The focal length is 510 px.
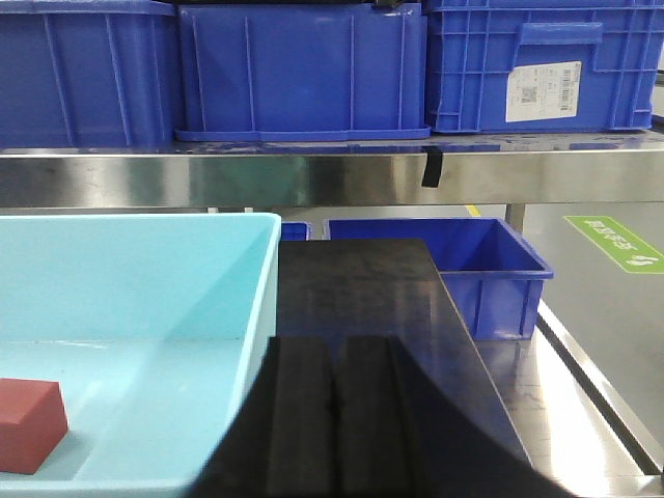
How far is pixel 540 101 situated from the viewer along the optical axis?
2.362 ft

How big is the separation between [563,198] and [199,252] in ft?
1.359

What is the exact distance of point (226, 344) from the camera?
390 mm

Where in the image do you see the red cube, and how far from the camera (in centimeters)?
(29, 421), 27.4 centimeters

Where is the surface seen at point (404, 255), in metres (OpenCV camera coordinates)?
(0.079, 0.027, 0.565)

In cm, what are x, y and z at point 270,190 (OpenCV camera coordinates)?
(-6.7, -4.5, 55.6)

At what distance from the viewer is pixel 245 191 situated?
21.91 inches

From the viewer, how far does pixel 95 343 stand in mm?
391

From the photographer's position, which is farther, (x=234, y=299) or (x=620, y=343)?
(x=620, y=343)

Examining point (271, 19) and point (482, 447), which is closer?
point (482, 447)

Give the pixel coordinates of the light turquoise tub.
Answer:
[264,302]

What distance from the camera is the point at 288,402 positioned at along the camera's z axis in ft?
0.294

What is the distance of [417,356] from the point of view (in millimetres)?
390

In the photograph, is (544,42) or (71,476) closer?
(71,476)

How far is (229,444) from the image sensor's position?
80 mm

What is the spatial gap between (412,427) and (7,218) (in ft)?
1.212

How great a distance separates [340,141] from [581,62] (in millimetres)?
343

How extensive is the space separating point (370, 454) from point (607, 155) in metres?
0.573

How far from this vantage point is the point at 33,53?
0.571 m
